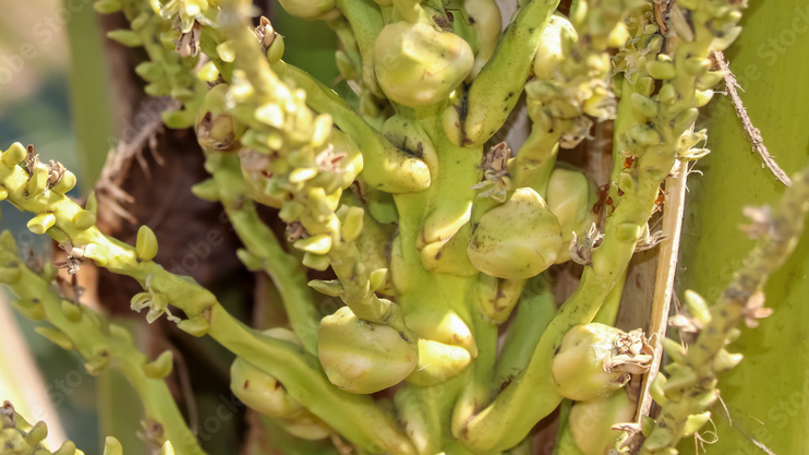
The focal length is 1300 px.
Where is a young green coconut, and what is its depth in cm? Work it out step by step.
Location: (420, 62)
Edges: (374, 59), (473, 64)
Span in pixels = sqrt((473 - 374)**2 + (64 - 59)**2) = 99 px
Actual span ~ 2.7 cm
Depth = focal length * actual span / span in pixels = 1300 * 2.7 / 99 = 35.5 cm
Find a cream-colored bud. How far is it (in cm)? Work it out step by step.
Location: (517, 238)
Edges: (477, 267), (551, 212)
Span in pixels = sqrt((551 - 477)**2 + (267 - 212)**2) = 92 px
Actual span ~ 2.6 cm
Depth = focal length * actual span / span in pixels = 1300 * 2.6 / 92 = 36.7 cm
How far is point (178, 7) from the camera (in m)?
0.349
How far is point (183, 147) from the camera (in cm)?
51.4
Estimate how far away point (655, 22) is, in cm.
37.8
